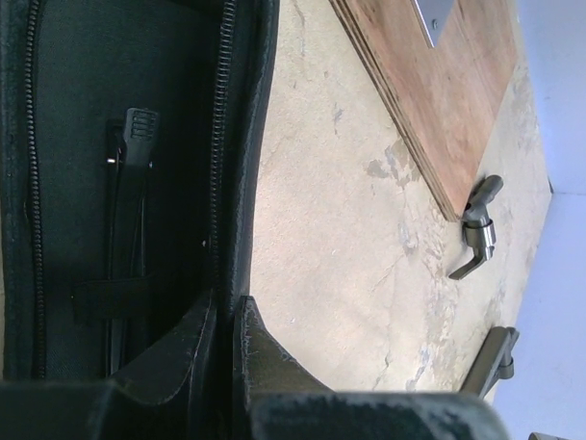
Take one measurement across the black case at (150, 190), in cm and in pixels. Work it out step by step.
Real size ≈ 8.8 cm
Edges: (0, 190), (254, 190)
Size in the image = 254 − 0 = 254 px
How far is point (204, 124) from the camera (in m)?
0.193
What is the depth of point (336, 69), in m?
0.263
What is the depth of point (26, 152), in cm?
15.0
